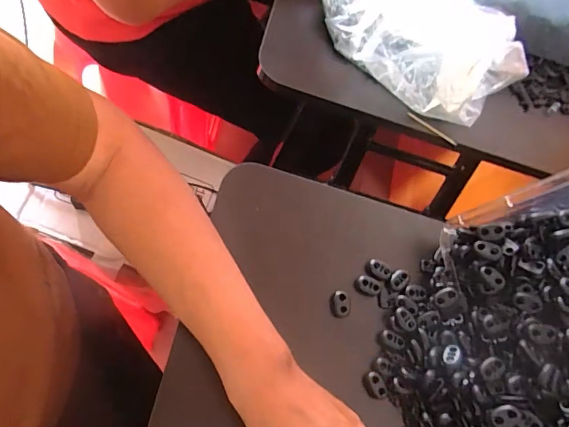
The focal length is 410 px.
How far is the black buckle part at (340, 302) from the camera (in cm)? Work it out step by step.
Opposite edges: (340, 290), (340, 318)
True span ≈ 2.4 cm
Span in pixels = 318 − 290 = 28 px
Depth = focal length × true span ÷ span in pixels = 410 × 2.4 ÷ 28 = 35.1 cm
